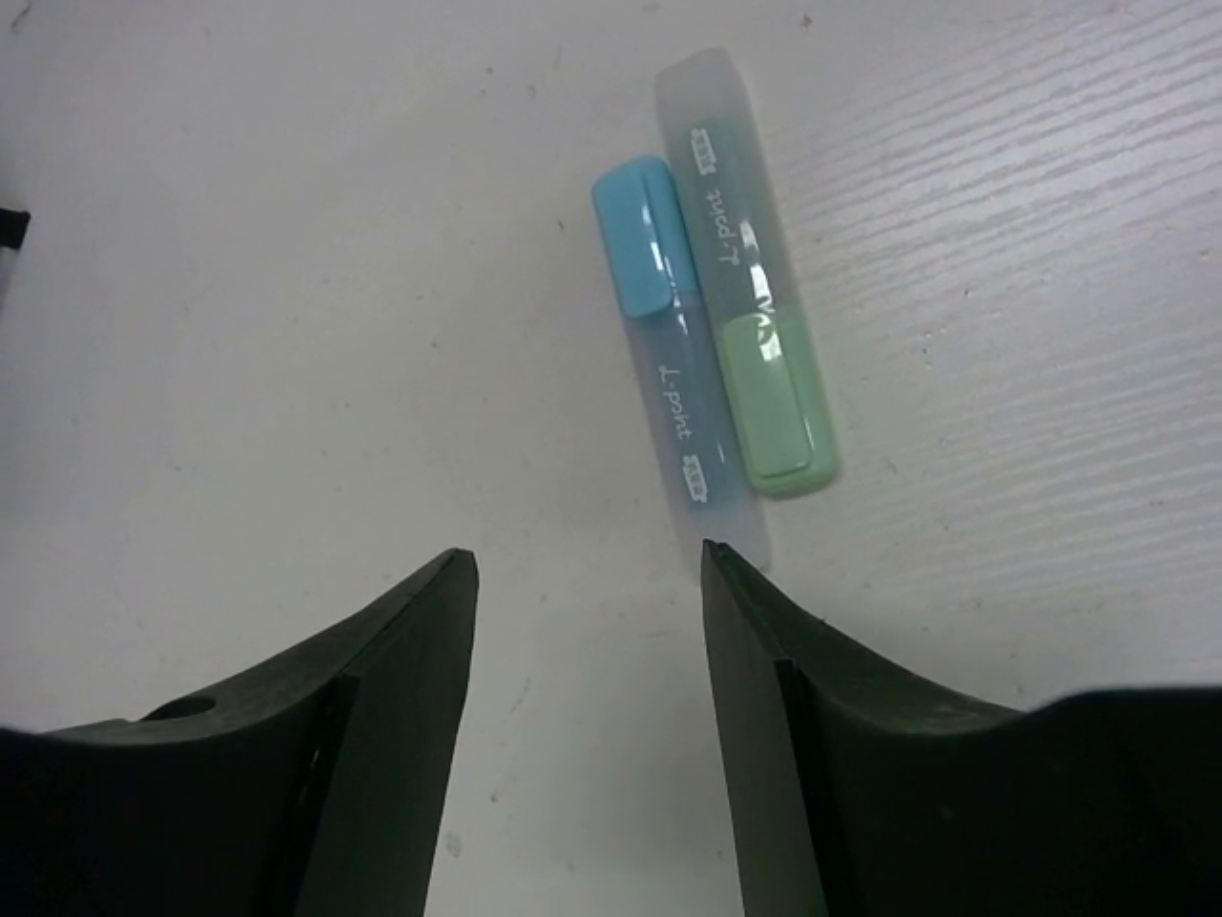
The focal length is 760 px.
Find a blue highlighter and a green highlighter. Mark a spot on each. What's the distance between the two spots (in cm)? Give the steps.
Blue highlighter: at (715, 507), depth: about 20.4 cm
Green highlighter: at (770, 371), depth: about 18.8 cm
Gap in the image plane: about 3.7 cm
Depth gap = 20.4 - 18.8 = 1.6 cm
Straight-line distance = sqrt(gap in the image plane^2 + depth gap^2) = sqrt(3.7^2 + 1.6^2) = 4.0 cm
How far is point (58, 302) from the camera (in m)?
0.354
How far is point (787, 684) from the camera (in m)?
0.079
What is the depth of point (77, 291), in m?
0.347
